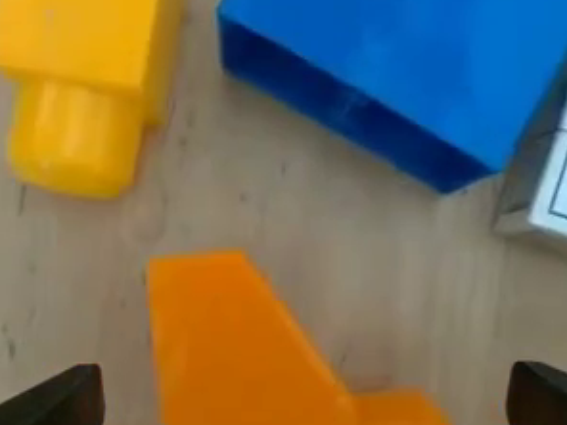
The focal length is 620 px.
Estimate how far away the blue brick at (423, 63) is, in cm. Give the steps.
Physical size ≈ 7.0 cm
Edge pixels: (223, 63), (562, 63)
Apparent size = 562 − 223 = 339 px
Depth = focal length × physical size ÷ apparent size = 620 × 7.0 ÷ 339 = 12.8 cm
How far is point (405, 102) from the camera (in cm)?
11.8
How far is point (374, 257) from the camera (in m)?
0.149
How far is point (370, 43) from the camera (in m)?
0.118
